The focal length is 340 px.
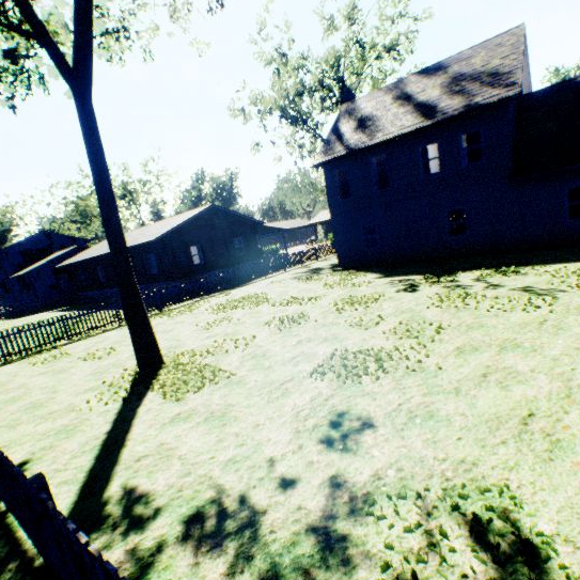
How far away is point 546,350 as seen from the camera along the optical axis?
20.1 feet

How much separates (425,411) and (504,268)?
1090cm

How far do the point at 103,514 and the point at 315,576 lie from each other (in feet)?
9.23

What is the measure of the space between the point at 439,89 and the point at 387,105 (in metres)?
3.28

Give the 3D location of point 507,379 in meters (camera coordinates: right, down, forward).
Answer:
(3.43, 1.42, 5.40)

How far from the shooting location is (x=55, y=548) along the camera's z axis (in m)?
2.83

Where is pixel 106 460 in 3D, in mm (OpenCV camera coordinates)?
(-2892, 2693, 5227)

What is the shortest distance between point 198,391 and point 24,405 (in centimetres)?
501

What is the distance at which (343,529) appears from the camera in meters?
3.25

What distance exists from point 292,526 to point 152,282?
2853 cm

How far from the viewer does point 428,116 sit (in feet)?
60.7

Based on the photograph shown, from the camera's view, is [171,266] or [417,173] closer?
[417,173]

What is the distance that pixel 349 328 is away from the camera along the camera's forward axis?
9.63 m

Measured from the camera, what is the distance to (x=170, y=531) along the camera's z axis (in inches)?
142

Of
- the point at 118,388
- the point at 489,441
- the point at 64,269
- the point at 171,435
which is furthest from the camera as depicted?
the point at 64,269

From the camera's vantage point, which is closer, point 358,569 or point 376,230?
point 358,569

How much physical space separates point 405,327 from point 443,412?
4118mm

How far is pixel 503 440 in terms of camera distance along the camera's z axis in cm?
407

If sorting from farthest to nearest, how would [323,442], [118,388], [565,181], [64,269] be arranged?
[64,269] > [565,181] > [118,388] > [323,442]

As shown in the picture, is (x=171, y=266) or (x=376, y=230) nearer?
(x=376, y=230)

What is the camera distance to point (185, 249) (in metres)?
27.9

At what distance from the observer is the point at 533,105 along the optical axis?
18.8m

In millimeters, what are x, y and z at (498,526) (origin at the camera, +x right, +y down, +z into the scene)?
(1857, 2111, 3008)
